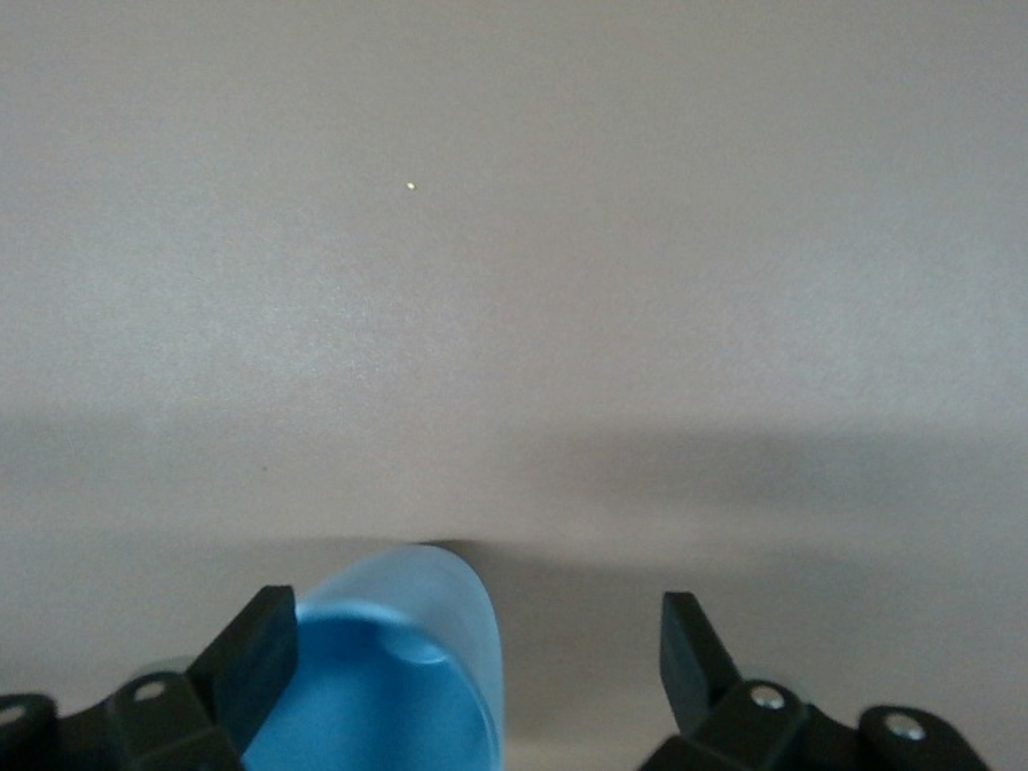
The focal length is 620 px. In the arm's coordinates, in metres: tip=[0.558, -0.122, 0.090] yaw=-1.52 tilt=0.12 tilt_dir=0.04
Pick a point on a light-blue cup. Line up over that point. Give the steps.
Light-blue cup: at (384, 665)
Going straight down, the gripper lands at: (495, 549)
Error right in the picture ≈ -0.044 m
Error up in the picture ≈ -0.044 m
Picture right, in the arm's axes = (cos(yaw), sin(yaw)) = (cos(-1.52), sin(-1.52)) = (0.051, -0.999)
Picture up, in the arm's axes = (-sin(yaw), cos(yaw)) = (0.999, 0.051)
Move = error right × picture right + error up × picture up = -0.044 × (0.051, -0.999) + (-0.044) × (0.999, 0.051) = (-0.046, 0.042) m
Goal = tip + move = (0.558, -0.122) + (-0.046, 0.042) = (0.512, -0.080) m
Length of the move = √((-0.046)² + 0.042²) = 0.062 m
Lined up already (within 0.02 m)? 0.062 ≥ 0.02, so no
